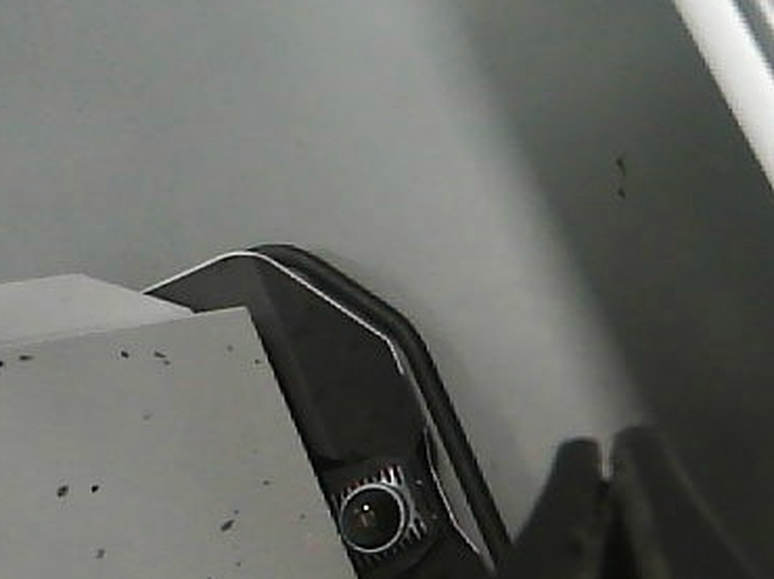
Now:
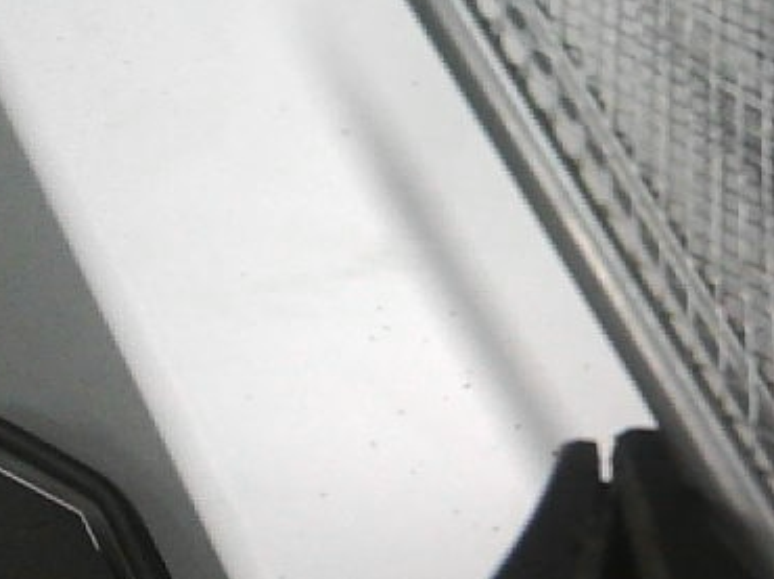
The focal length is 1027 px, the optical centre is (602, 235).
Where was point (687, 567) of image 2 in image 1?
on the gripper
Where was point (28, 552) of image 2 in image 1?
[346, 370]
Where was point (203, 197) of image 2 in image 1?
out of view
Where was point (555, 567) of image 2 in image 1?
on the gripper
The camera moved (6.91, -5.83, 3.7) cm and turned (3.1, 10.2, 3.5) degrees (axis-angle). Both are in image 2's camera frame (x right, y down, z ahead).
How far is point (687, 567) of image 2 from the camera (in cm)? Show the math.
Same point in image 1: it moves with the camera, so can't triangulate
Estimated depth ~ 8.3 cm
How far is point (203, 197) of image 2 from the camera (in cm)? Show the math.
Same point in image 1: out of view, so can't triangulate
Estimated depth ~ 20.5 cm
